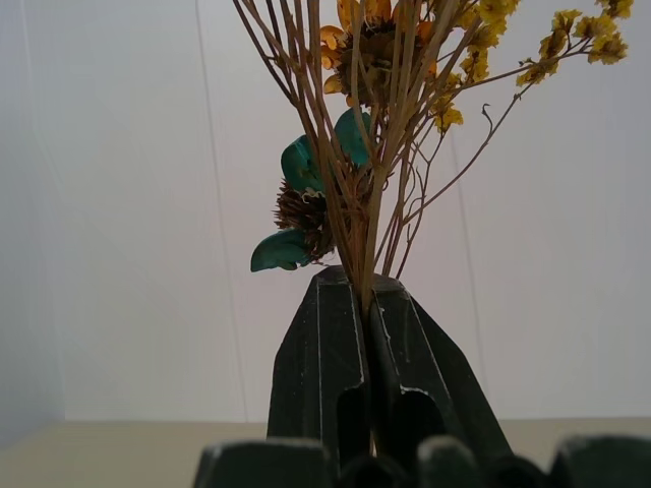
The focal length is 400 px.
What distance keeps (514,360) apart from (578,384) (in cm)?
8.6

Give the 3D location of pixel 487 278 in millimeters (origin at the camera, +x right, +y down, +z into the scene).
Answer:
(241, 51, 578)

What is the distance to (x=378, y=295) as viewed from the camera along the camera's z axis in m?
0.075

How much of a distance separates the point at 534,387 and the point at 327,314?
61.0 centimetres

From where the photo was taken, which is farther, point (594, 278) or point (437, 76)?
point (594, 278)

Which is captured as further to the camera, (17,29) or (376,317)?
(17,29)

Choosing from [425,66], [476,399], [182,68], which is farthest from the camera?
[182,68]

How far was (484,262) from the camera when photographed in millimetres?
578

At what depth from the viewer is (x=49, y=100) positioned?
0.805 m

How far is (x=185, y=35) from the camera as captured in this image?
707mm

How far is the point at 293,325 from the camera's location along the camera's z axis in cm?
7.0

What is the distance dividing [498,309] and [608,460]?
579mm

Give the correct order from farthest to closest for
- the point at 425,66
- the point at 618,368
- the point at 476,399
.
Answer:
the point at 618,368 → the point at 425,66 → the point at 476,399

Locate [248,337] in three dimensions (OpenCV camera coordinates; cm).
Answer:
(-12.5, 16.4, 69.5)

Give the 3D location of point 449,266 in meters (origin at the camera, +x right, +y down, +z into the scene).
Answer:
(0.189, 0.036, 0.592)

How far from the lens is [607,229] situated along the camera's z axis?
53.5cm

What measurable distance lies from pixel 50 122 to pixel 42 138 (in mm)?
39

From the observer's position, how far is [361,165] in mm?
94

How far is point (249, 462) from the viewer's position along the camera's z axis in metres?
0.046

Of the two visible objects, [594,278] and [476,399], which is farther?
[594,278]

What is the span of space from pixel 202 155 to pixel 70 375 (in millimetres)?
527

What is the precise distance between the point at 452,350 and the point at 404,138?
0.051 m

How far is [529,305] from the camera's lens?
56.4 centimetres
